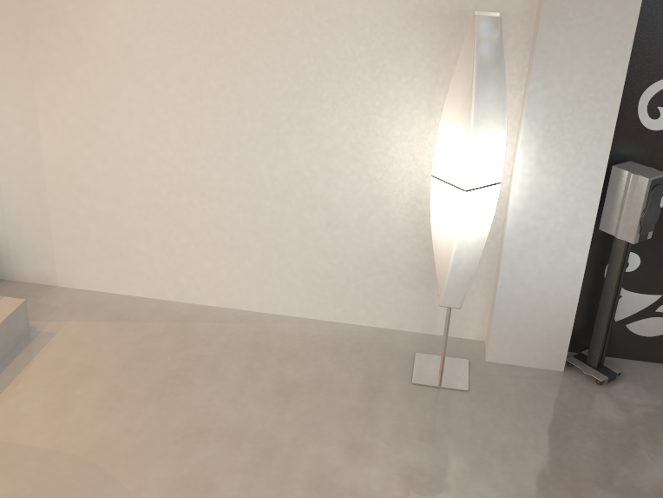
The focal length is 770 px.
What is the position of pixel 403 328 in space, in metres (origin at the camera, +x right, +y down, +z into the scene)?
(0.40, 0.44, 4.29)

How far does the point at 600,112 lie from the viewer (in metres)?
3.42

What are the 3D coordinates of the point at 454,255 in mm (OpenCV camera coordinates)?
(564, 32, 3535)

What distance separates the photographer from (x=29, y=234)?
4434 mm

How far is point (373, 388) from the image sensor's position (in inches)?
149

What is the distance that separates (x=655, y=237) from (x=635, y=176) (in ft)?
1.64

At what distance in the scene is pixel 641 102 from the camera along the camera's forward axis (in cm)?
357

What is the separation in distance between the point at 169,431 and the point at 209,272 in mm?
1138

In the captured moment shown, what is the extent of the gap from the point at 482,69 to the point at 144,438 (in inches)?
84.6

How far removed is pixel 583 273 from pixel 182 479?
6.90 feet

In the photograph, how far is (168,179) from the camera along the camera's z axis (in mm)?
4138

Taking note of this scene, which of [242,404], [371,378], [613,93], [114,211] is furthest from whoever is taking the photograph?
[114,211]

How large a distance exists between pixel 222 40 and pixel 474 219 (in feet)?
4.94

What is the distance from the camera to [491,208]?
350cm

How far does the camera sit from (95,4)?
380cm

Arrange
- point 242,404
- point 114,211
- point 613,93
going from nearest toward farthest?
1. point 613,93
2. point 242,404
3. point 114,211

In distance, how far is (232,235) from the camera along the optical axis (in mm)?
4222

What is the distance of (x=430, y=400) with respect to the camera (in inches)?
147

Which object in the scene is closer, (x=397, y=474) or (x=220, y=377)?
(x=397, y=474)

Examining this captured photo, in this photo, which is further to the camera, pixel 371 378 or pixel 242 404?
pixel 371 378

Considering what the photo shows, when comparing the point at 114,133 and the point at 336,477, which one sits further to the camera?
the point at 114,133

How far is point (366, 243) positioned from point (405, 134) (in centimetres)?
64

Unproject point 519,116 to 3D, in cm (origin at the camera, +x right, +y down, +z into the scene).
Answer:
(90, -64, 369)
